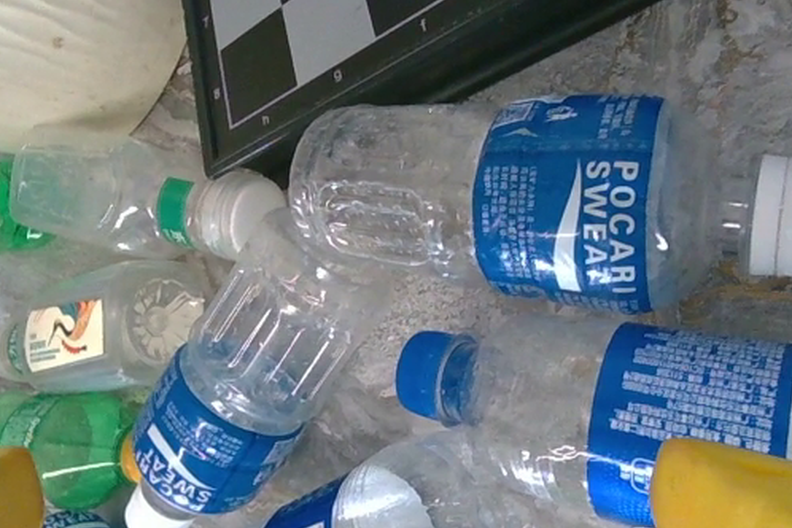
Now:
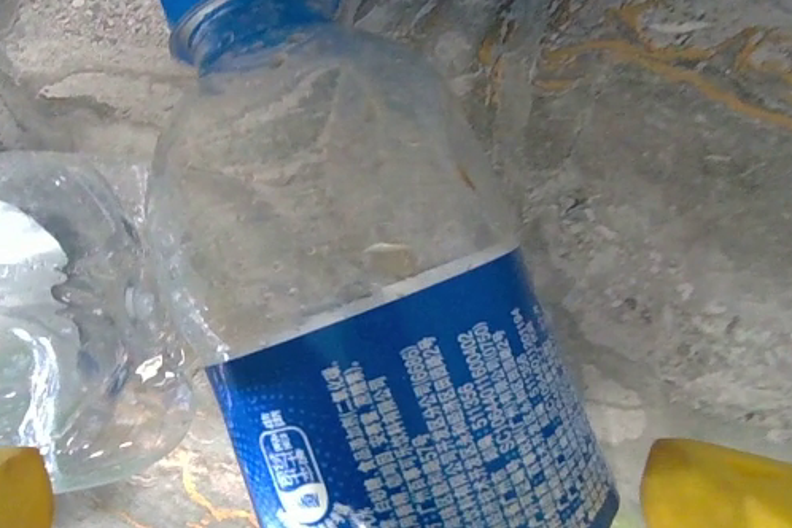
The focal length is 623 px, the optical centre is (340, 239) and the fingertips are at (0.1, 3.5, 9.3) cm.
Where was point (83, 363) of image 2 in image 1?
out of view
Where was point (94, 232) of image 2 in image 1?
[452, 480]
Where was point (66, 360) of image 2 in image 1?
out of view
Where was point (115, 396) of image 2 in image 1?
out of view
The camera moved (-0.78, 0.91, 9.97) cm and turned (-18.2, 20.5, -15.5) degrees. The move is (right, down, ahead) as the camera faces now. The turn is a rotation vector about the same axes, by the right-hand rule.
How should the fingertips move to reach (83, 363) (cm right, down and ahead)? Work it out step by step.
In image 1: out of view, so can't triangulate
Estimated depth: about 10.1 cm
Right of the camera = (x - centre x) * depth / focal length = (83 - 340) * 10.1 / 623 = -4.2 cm
Down from the camera = (y - centre y) * depth / focal length = (363 - 239) * 10.1 / 623 = 2.0 cm
Offset = (right, down, depth) - fingertips = (-4.2, 2.0, 10.1) - (0.1, 3.5, 9.3) = (-4.3, -1.5, 0.8) cm
If I closed now, would that point be between the fingertips? maybe
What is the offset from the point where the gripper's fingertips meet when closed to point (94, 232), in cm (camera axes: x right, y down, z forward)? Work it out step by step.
In image 1: (452, 480)
Lens distortion: small
With the camera's turn undone = (452, 480) rotated by (18.2, -20.5, 15.5) degrees = (188, 263)
Disparity in x = 188 - 94 = 94 px
Pixels from centre = 188 - 340 = -152 px
Depth = (focal length * move right - pixels from centre * move ahead) / disparity = (623 * (-0.78) - (-152) * 9.97) / 94 = (-485.94 - (-1515.44)) / 94 = 1029.5 / 94 = 11.0 cm
Right of the camera = (x - centre x) * depth / focal length = (94 - 340) * 11.0 / 623 = -4.3 cm
Down from the camera = (y - centre y) * depth / focal length = (232 - 239) * 11.0 / 623 = -0.1 cm
Offset = (right, down, depth) - fingertips = (-4.3, -0.1, 11.0) - (0.1, 3.5, 9.3) = (-4.4, -3.6, 1.7) cm
If I closed now, would that point be between the fingertips? no
